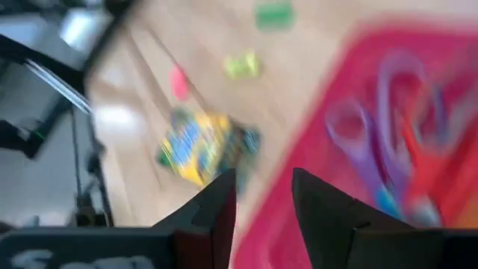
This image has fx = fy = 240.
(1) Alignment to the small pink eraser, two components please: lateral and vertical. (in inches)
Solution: left by 4.1 inches; up by 0.4 inches
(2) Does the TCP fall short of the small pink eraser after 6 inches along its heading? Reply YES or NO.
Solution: YES
